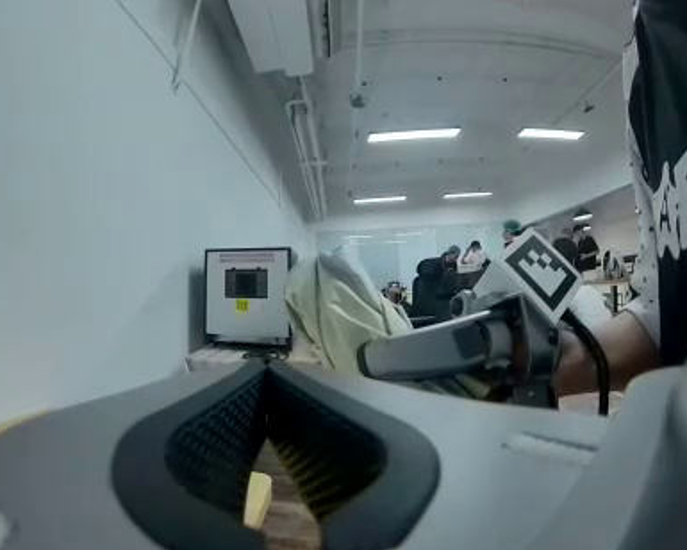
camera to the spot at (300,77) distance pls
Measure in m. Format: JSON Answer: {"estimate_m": 2.030}
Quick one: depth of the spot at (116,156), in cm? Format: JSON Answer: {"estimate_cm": 63.5}
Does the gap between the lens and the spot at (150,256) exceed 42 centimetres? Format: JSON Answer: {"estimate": true}
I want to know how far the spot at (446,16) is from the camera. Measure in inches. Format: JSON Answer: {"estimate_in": 77.6}
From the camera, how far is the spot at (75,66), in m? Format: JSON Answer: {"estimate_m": 0.380}
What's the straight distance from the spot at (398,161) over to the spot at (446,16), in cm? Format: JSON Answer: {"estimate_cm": 352.6}
